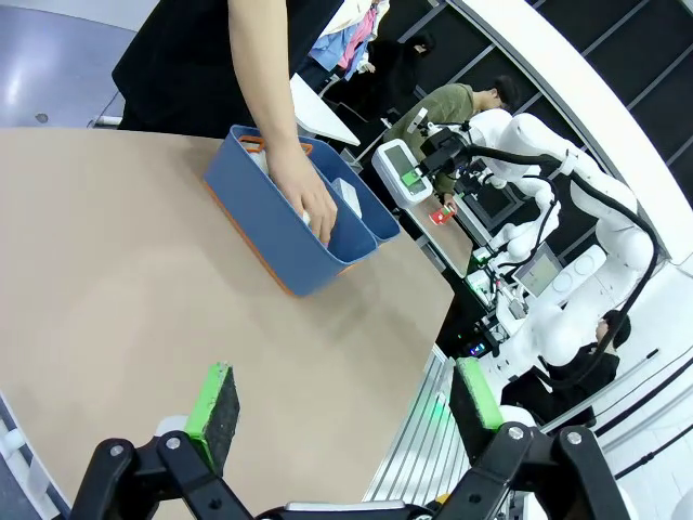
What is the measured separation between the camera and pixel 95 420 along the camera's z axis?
0.248 metres

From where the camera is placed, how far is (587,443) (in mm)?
84

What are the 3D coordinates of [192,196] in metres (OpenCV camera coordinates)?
(-0.223, -0.100, 0.534)

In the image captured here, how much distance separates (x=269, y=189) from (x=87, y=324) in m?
0.308

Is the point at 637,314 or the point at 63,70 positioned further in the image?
the point at 637,314

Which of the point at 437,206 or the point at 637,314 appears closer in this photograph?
the point at 437,206

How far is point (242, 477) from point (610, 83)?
463.7 cm

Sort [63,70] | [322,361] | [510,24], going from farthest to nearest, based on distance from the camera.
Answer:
[510,24] → [63,70] → [322,361]

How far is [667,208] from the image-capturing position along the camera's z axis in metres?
3.149

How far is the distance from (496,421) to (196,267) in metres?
0.418

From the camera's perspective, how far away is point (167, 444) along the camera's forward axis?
0.090 meters

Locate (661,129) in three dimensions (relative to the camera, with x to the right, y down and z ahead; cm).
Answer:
(335.6, -145.3, 302.6)

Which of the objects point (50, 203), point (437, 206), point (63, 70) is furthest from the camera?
point (437, 206)

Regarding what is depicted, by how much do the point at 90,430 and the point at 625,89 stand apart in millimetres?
4756

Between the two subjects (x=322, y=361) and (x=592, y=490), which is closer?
(x=592, y=490)

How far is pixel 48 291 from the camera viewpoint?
27.8cm

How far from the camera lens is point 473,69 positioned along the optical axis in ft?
13.293

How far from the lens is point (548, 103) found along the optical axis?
3738mm

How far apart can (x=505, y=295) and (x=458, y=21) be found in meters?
3.489

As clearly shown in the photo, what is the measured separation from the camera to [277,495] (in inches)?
12.84

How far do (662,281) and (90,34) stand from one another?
5.861m

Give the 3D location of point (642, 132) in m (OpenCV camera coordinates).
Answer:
(3.146, -1.412, 3.144)

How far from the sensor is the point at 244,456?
13.08 inches
